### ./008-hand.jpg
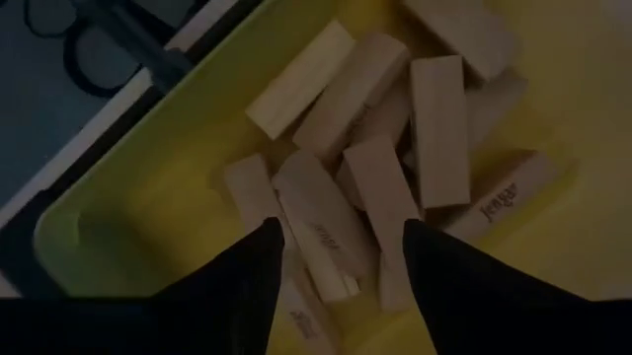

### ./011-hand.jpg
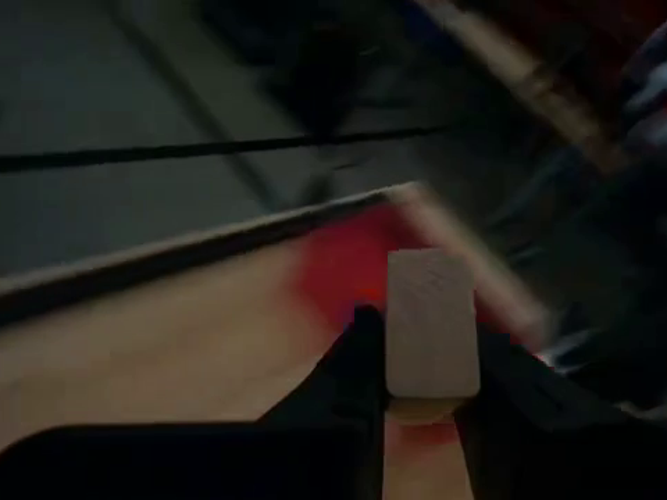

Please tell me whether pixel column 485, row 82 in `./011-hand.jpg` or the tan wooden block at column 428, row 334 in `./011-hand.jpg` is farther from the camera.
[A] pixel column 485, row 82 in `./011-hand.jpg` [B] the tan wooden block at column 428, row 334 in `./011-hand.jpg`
A
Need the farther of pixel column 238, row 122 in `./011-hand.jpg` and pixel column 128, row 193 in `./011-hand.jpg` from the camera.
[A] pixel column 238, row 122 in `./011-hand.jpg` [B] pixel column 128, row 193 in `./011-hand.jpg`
A
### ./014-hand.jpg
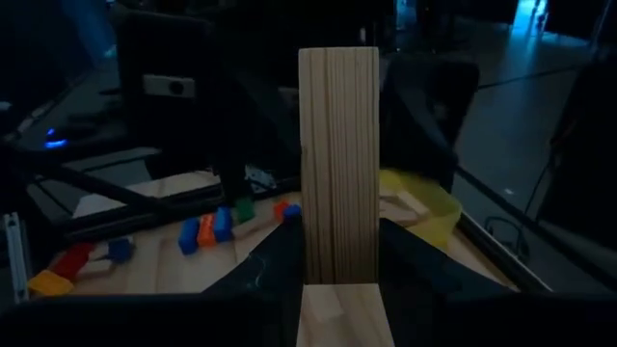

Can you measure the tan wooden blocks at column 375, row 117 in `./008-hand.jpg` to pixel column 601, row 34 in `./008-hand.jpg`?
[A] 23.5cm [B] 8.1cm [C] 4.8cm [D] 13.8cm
D
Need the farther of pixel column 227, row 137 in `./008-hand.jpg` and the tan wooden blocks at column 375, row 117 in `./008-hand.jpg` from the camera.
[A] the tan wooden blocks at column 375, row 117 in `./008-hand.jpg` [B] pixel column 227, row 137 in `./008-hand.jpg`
B
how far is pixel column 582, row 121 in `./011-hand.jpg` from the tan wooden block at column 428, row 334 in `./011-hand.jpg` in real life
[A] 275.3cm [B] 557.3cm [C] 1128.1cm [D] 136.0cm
A
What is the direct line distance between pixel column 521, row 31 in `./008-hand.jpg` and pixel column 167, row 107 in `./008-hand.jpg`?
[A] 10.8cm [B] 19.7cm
B
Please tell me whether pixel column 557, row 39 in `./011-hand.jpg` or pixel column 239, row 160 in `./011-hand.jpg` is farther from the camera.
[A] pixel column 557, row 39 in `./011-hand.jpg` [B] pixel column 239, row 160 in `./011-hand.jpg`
A
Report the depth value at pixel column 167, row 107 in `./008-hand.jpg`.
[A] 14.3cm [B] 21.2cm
A
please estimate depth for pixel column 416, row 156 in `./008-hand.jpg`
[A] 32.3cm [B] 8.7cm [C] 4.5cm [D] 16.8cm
D
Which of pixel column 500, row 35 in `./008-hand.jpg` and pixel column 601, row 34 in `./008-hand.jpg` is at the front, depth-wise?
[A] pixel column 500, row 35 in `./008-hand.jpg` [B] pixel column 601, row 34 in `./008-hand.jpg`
A
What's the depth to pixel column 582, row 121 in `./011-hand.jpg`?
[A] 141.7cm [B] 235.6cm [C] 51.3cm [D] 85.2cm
B
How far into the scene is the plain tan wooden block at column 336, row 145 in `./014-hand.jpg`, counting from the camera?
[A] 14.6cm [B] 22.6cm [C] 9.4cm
C
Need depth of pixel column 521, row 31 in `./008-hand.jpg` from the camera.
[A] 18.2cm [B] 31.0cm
A
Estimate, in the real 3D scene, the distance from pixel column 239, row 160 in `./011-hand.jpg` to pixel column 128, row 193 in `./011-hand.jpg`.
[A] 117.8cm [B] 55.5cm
B
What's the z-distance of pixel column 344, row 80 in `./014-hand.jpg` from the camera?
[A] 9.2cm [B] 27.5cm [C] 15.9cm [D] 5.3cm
A
